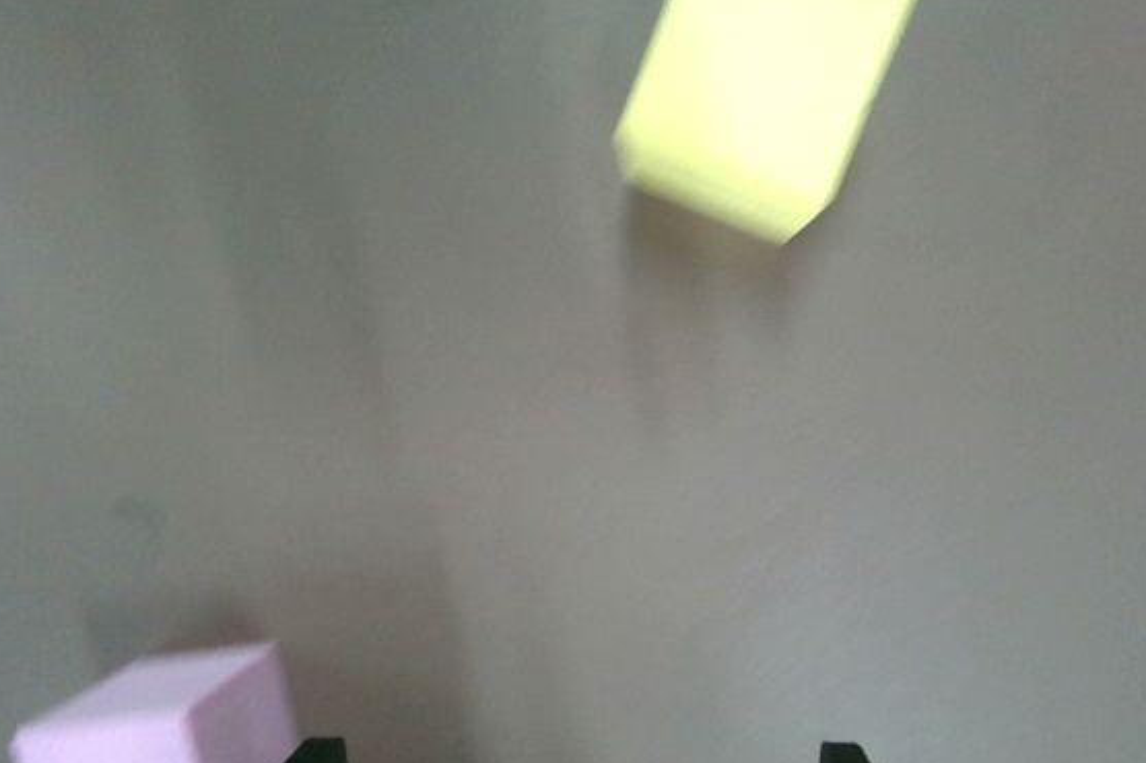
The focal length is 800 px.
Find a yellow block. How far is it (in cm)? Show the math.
Location: (761, 73)
Edges: (654, 35), (865, 119)
Apparent size = √((865 − 654)² + (119 − 35)²) = 227 px
Actual size ≈ 6.1 cm
Distance from the camera = focal length × actual size / apparent size = 800 × 6.1 / 227 = 21.5 cm
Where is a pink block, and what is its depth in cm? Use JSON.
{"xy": [157, 753], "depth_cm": 25.0}
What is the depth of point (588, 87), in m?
0.27
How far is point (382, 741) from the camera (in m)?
0.31
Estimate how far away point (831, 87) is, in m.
0.21
